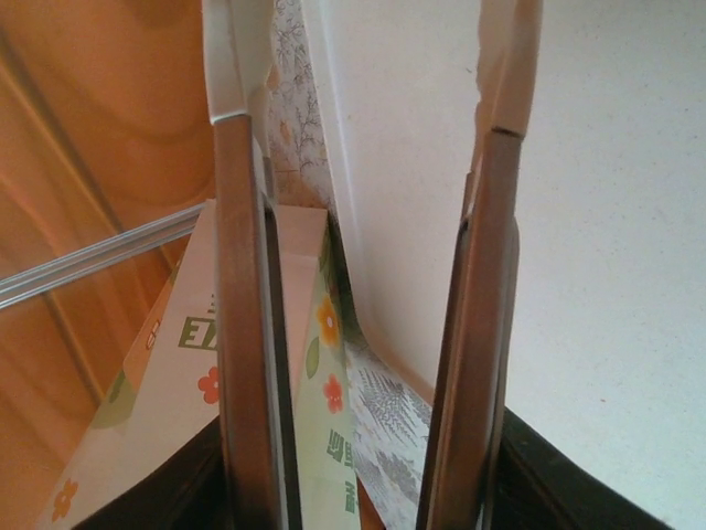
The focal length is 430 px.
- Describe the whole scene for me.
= Two brown-faced gripper fingers with pale tips reach across the view. Behind them on the left is a pale box-like package printed with flowers, next to a shiny metallic strip and a glossy orange background. A large off-white speckled surface fills the right side, with some patterned material showing in the middle.
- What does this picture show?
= It shows a gripper's two fingers in front of a flower-printed package, an off-white surface and an orange background.
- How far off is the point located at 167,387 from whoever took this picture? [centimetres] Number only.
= 29.5
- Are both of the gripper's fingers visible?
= Yes, both fingers can be seen.
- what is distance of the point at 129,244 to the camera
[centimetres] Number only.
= 81.3
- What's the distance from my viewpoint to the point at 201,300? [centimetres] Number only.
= 32.7
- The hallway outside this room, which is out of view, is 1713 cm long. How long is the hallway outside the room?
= 1713 cm
